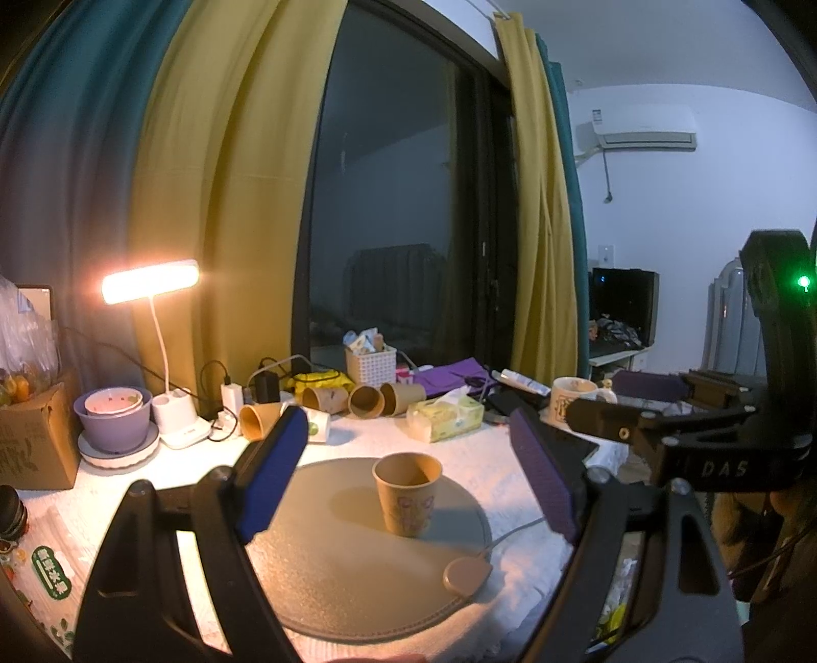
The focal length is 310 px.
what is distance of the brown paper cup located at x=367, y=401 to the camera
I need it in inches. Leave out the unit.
25.7
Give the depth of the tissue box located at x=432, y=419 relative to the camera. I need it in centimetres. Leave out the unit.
51.9
